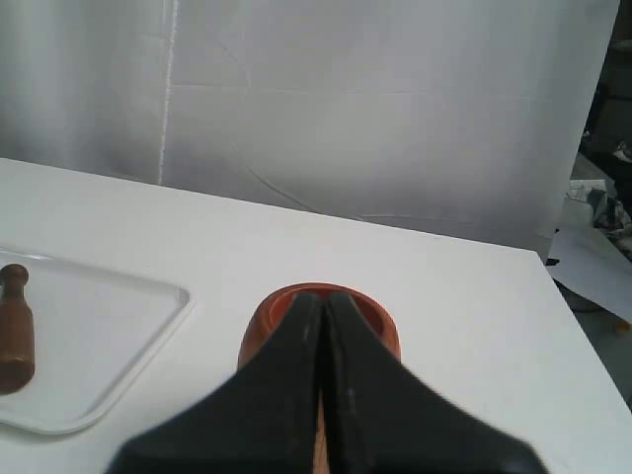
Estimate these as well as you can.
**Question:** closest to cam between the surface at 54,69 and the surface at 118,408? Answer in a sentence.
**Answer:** The surface at 118,408 is nearer the lens.

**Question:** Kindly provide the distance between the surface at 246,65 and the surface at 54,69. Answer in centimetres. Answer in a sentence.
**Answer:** They're about 30.0cm apart.

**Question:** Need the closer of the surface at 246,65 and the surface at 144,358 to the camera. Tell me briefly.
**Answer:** The surface at 144,358.

